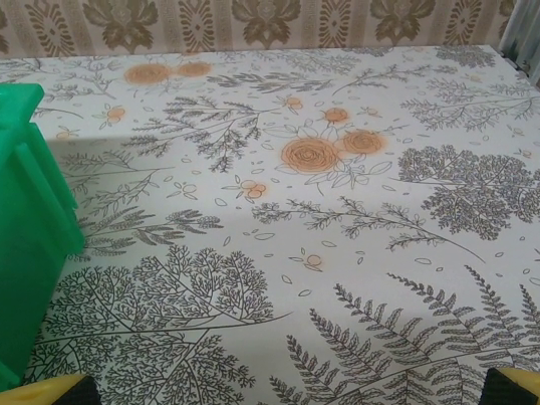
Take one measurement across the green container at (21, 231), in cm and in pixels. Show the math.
Actual span ≈ 12.5 cm
Edges: (23, 84), (23, 375)
Span in pixels = 375 - 84 = 291 px
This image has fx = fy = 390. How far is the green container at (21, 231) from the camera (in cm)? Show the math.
Depth = focal length · actual span / span in pixels = 390 · 12.5 / 291 = 16.8 cm
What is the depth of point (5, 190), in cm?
14.6
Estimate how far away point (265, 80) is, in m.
0.340
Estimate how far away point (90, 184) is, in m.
0.248
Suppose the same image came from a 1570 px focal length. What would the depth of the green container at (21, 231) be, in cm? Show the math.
Depth = focal length · actual span / span in pixels = 1570 · 12.5 / 291 = 67.4 cm
